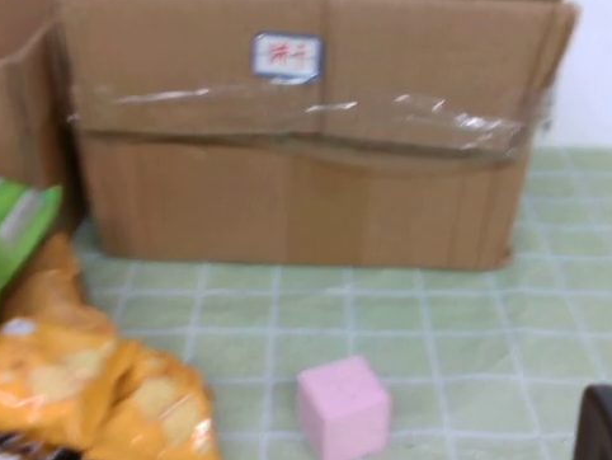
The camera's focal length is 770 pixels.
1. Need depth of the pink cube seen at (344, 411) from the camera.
~36.7 centimeters
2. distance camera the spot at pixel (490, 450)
~38.9 centimeters
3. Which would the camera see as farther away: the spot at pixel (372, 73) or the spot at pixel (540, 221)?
the spot at pixel (540, 221)
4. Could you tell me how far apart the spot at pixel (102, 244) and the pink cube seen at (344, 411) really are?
~23.4 centimeters
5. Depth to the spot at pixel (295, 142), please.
~46.5 centimeters
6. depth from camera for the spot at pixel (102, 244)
~52.4 centimeters
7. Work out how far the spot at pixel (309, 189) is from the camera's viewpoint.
~48.4 centimeters
